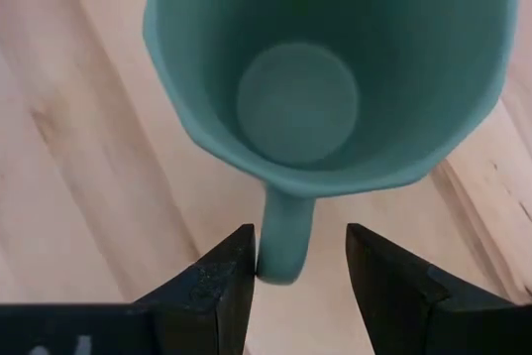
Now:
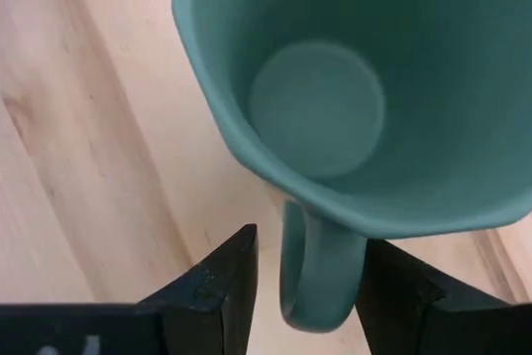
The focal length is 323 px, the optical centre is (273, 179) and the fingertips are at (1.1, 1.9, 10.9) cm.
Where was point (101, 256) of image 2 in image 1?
[121, 246]
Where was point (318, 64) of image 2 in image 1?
[297, 64]
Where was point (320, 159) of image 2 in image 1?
[302, 147]
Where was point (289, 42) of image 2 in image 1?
[269, 43]
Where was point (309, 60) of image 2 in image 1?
[289, 61]
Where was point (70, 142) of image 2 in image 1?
[87, 146]
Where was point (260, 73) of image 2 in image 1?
[245, 75]
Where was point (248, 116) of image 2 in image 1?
[233, 115]
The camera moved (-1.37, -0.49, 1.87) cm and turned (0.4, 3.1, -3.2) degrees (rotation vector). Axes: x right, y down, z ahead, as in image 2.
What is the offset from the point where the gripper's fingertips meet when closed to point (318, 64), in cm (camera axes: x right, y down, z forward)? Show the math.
Match in image 1: (297, 64)
Lens distortion: small
Corrected for the turn = (297, 64) rotated by (-0.4, -3.1, 3.2) degrees = (286, 68)
Disparity in x = 286 - 318 = -32 px
Pixels from centre = 286 - 273 = 13 px
Depth = (focal length * move right - pixels from centre * move ahead) / disparity = (323 * (-1.37) - 13 * 1.87) / (-32) = (-442.51 - 24.31) / (-32) = -466.82 / (-32) = 14.6 cm
Right of the camera = (x - centre x) * depth / focal length = (318 - 273) * 14.6 / 323 = 2.0 cm
Down from the camera = (y - centre y) * depth / focal length = (64 - 179) * 14.6 / 323 = -5.2 cm
From the fingertips = (right, down, depth) - fingertips = (2.0, -5.2, 14.6) - (1.1, 1.9, 10.9) = (0.9, -7.1, 3.7) cm
Between the fingers? no
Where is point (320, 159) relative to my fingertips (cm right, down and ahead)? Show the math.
Match in image 1: (302, 147)
Lens distortion: small
Corrected for the turn = (302, 147) rotated by (-0.4, -3.1, 3.2) degrees = (286, 151)
Disparity in x = 286 - 320 = -34 px
Pixels from centre = 286 - 273 = 13 px
Depth = (focal length * move right - pixels from centre * move ahead) / disparity = (323 * (-1.37) - 13 * 1.87) / (-34) = (-442.51 - 24.31) / (-34) = -466.82 / (-34) = 13.7 cm
Right of the camera = (x - centre x) * depth / focal length = (320 - 273) * 13.7 / 323 = 2.0 cm
Down from the camera = (y - centre y) * depth / focal length = (159 - 179) * 13.7 / 323 = -0.8 cm
From the fingertips = (right, down, depth) - fingertips = (2.0, -0.8, 13.7) - (1.1, 1.9, 10.9) = (0.9, -2.7, 2.8) cm
Between the fingers? no
